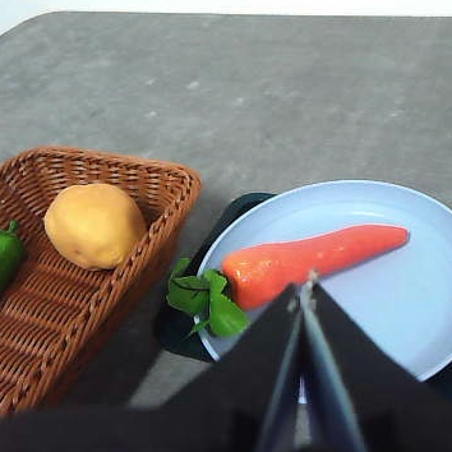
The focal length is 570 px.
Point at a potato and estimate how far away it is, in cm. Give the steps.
Pixel: (95, 222)
Edge pixels: (67, 258), (122, 190)
Size in pixels = √((122 - 67)² + (258 - 190)²) = 87 px
Physical size ≈ 6.6 cm
Distance from the camera = focal length × physical size / size in pixels = 570 × 6.6 / 87 = 43.2 cm
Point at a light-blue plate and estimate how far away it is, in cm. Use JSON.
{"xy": [427, 305], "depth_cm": 38.7}
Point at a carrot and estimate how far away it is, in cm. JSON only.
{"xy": [299, 261], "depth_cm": 39.6}
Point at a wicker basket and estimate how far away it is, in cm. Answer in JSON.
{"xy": [38, 305], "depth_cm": 44.5}
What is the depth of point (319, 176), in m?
0.525
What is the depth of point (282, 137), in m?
0.585
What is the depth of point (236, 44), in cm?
77.5
